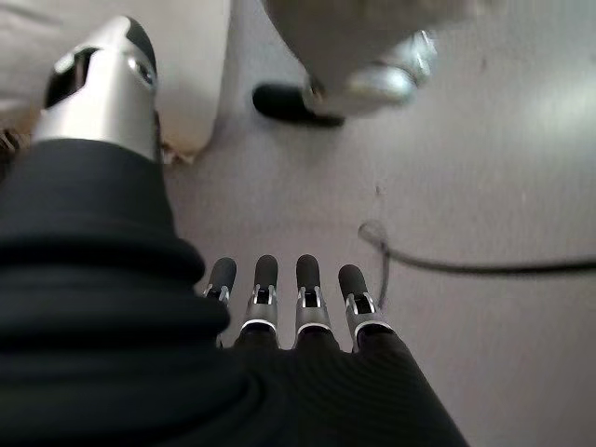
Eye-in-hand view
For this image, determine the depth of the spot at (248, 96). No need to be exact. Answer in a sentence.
The estimated depth of the spot at (248, 96) from the camera is 51 centimeters.

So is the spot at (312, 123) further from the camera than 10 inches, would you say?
yep

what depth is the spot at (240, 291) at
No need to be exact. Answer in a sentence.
Looking through the camera, the spot at (240, 291) is about 57 centimeters away.

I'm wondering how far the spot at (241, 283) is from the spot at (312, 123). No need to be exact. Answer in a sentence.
The distance of the spot at (312, 123) from the spot at (241, 283) is about 33 centimeters.

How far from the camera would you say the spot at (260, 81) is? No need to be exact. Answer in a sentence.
The spot at (260, 81) lies at roughly 50 centimeters from the camera.

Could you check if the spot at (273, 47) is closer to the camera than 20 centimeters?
nope

